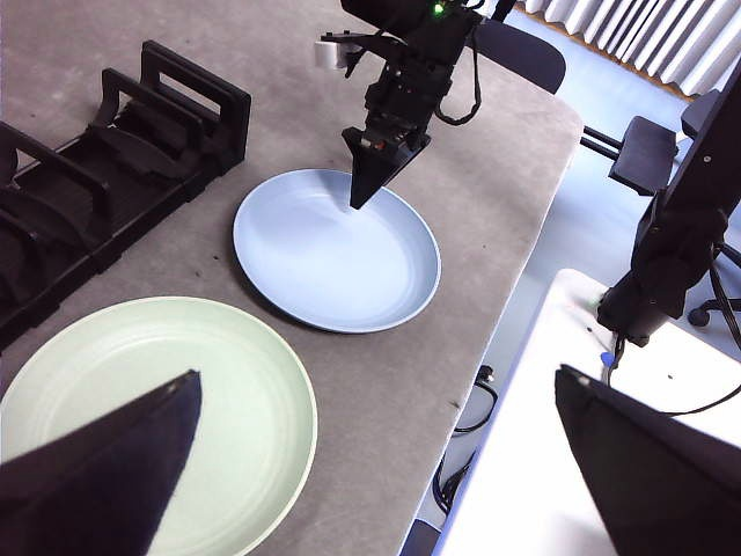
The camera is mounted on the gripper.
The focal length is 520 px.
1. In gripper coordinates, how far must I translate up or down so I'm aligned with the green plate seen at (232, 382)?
down by 14.3 centimetres
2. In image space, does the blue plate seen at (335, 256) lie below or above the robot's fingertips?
above
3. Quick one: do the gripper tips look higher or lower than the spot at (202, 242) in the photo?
lower
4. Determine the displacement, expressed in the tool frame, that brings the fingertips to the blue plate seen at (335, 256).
left by 4.3 centimetres, down by 8.7 centimetres, forward by 37.3 centimetres
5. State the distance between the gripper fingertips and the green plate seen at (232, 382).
around 29.6 centimetres
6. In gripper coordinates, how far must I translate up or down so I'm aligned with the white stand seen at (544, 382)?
down by 19.0 centimetres
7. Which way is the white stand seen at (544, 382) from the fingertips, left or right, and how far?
right by 15.4 centimetres
